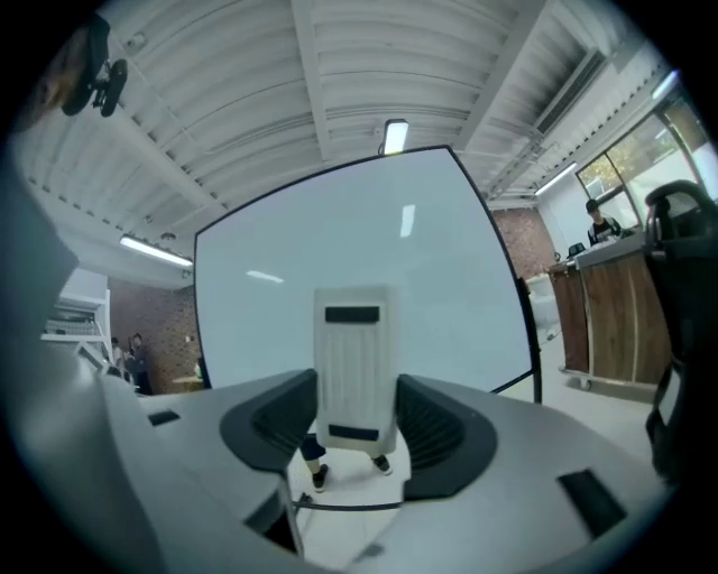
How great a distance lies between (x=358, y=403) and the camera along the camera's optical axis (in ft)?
0.31

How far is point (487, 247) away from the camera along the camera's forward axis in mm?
461

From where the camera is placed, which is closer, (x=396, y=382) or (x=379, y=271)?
(x=396, y=382)

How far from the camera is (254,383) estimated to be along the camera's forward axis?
72mm

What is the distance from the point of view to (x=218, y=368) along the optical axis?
1.528ft

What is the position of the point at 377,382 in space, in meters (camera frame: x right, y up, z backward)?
(0.013, -0.061, -0.094)

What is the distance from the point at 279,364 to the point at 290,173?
6.048 ft

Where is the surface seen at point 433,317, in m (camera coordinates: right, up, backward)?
(0.217, -0.098, -0.450)

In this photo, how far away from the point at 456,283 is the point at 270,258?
574 mm

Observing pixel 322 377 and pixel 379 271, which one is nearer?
pixel 322 377

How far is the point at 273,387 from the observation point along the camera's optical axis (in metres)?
0.07

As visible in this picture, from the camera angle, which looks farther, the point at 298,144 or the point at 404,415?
the point at 298,144

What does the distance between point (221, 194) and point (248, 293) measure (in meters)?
2.13

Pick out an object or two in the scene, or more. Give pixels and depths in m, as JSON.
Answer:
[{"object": "white ribbed eraser", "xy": [357, 370], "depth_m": 0.096}]

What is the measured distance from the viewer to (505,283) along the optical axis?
440mm

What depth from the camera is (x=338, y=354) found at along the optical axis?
0.325 ft

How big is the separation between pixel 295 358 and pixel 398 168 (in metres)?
0.71

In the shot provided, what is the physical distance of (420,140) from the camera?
167.2cm
